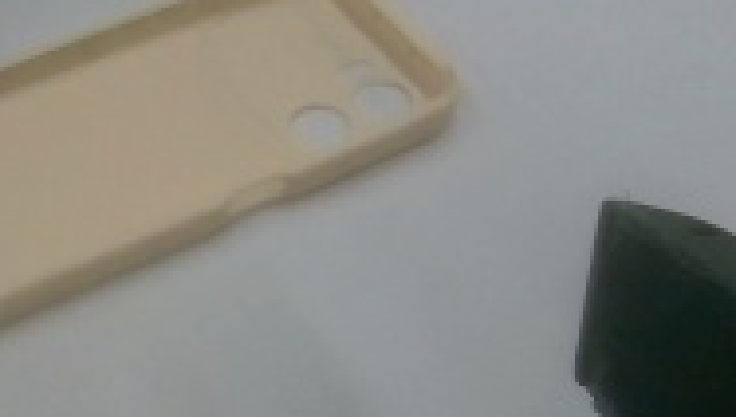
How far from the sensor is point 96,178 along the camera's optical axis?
0.755 ft

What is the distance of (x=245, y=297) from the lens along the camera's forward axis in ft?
0.697

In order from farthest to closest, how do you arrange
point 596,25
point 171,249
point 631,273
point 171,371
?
point 596,25 > point 171,249 > point 171,371 > point 631,273

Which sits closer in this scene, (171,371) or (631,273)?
(631,273)

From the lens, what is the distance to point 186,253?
0.219 meters

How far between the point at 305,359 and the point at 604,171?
0.330 feet

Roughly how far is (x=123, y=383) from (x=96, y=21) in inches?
5.17

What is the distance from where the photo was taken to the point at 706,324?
0.087 meters

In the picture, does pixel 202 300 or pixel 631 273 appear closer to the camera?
pixel 631 273

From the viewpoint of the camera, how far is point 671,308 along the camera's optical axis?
3.62 inches

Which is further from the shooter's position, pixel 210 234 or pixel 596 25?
pixel 596 25

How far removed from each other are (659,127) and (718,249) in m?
0.178

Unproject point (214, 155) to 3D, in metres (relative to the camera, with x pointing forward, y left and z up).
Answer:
(0.238, 0.044, 0.015)

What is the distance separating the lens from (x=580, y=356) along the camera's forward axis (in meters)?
0.107

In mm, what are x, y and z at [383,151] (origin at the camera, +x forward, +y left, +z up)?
(242, -3, 16)

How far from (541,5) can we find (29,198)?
17.3 cm

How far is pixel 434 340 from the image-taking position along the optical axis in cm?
21.2

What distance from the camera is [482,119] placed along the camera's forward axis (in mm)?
257

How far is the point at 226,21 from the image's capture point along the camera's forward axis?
27.4cm

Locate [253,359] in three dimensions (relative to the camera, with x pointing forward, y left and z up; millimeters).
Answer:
(203, 27, -36)

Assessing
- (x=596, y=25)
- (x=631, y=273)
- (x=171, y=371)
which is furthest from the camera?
(x=596, y=25)

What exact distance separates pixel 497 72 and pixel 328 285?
93mm

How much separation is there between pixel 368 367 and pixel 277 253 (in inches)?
1.51
